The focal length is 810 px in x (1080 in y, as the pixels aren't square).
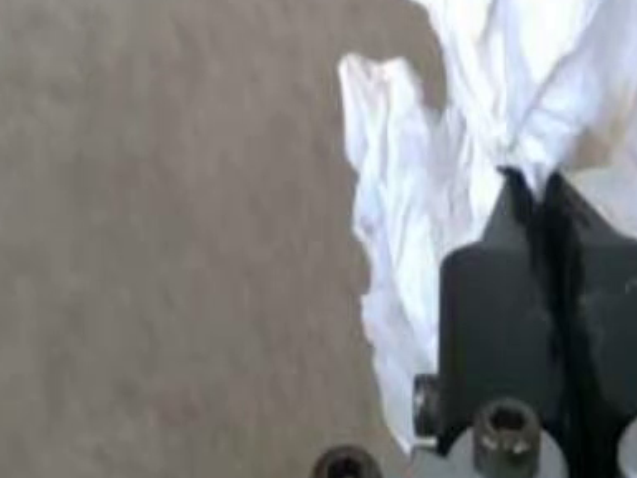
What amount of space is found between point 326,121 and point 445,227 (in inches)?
6.09

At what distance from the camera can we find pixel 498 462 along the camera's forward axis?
90 millimetres

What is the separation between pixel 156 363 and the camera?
0.282 meters

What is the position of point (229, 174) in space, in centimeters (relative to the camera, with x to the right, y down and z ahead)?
(-3.0, -1.8, 30.1)

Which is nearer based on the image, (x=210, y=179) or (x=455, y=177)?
(x=455, y=177)

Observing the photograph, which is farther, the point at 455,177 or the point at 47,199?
the point at 47,199

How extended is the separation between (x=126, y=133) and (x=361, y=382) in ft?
0.370

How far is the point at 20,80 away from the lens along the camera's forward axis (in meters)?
0.323

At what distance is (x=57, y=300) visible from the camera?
0.293m

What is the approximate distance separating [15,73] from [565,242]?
0.254 m

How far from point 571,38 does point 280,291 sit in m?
0.165

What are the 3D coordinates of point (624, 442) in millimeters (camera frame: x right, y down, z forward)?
(36, 18, 91)

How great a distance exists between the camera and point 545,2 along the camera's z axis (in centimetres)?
13.7

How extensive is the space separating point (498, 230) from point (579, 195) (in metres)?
0.017

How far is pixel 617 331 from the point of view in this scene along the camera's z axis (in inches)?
4.09

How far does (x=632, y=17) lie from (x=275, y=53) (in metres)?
0.194

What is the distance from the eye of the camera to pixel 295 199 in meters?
0.295

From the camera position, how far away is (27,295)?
29.5 centimetres

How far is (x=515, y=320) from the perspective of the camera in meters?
0.110

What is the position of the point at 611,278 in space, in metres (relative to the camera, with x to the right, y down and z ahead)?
(0.042, 0.004, 0.111)
